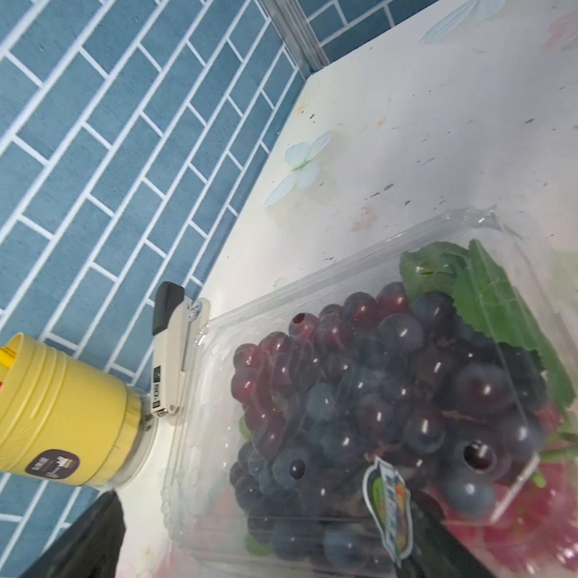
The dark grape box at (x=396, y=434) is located 5.9 cm from the end effector's fingertips.
